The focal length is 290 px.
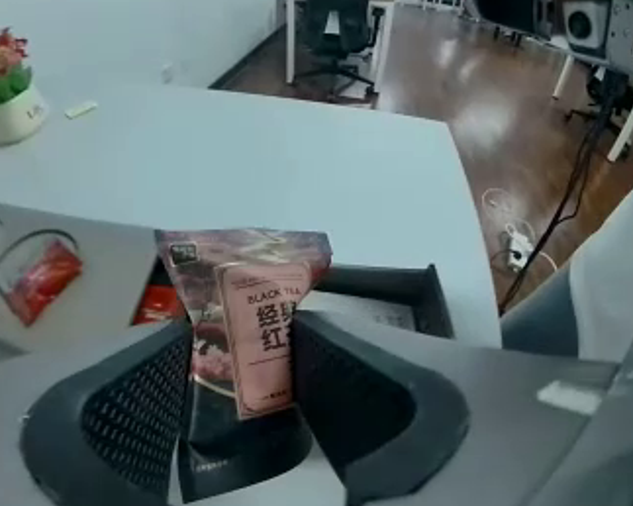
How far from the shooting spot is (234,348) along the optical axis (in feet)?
0.370

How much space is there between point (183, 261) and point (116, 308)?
0.103 m

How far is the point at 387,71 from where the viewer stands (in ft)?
7.860

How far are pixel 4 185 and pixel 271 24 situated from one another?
10.857ft

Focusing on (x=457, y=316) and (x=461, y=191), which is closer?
(x=457, y=316)

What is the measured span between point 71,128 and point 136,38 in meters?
1.079

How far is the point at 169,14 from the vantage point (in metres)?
1.097

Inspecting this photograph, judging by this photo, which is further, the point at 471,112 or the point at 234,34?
the point at 471,112

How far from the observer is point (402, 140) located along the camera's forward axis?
1.411 feet

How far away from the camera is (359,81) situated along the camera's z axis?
2.047 meters

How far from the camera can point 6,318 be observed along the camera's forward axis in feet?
0.447

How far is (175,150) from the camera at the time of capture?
36.0cm

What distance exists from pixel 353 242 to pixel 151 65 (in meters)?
1.530

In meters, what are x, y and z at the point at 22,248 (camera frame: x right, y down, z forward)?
(-0.229, 0.014, 0.167)

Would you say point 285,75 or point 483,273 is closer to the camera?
point 483,273

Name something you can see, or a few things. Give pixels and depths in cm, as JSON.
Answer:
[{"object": "pink packet", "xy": [259, 303], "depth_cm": 11.4}]

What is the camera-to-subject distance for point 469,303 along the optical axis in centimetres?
28.7

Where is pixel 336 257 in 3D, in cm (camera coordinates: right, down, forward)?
(1.9, 0.5, 29.7)
